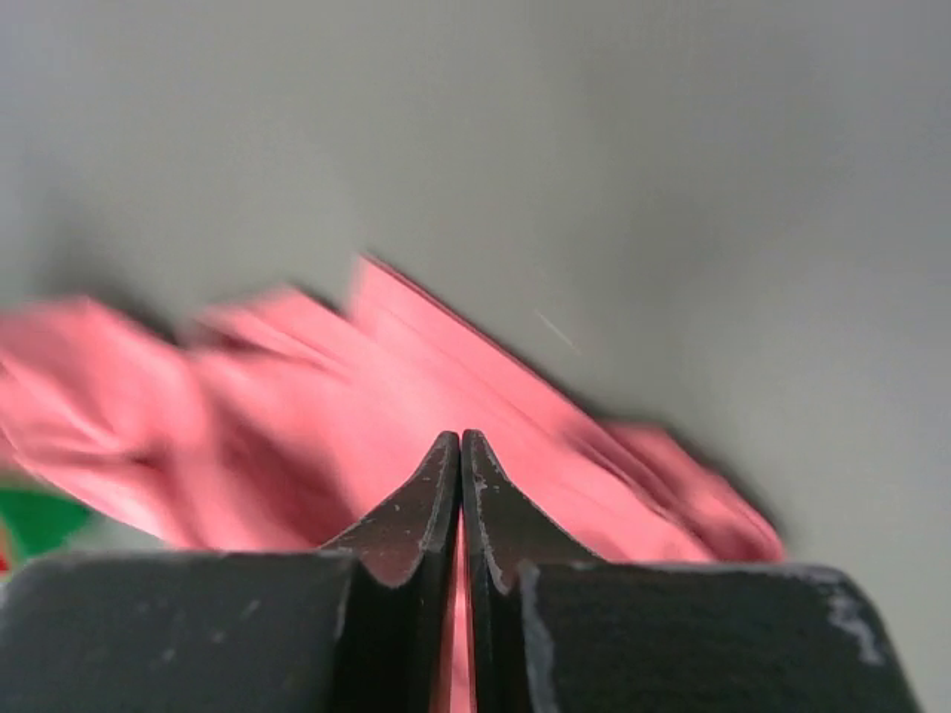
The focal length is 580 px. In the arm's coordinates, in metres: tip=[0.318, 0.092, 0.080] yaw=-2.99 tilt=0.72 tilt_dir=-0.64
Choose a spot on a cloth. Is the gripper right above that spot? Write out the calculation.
Cloth: pixel (259, 437)
Going straight down, the gripper lands at: (567, 357)
Gap right in the picture: about -0.158 m
Gap up in the picture: about -0.074 m
Picture right, in the arm's axes = (cos(yaw), sin(yaw)) = (cos(-2.99), sin(-2.99)) = (-0.989, -0.151)
Picture up, in the arm's axes = (-sin(yaw), cos(yaw)) = (0.151, -0.989)
Move = gap right * picture right + gap up * picture up = -0.158 * (-0.989, -0.151) + (-0.074) * (0.151, -0.989) = (0.145, 0.097) m
New position = tip + move = (0.318, 0.092) + (0.145, 0.097) = (0.463, 0.189) m
Distance to move = sqrt(0.145^2 + 0.097^2) = 0.174 m
Lined up (within 0.02 m)? 0.174 >= 0.02, so no
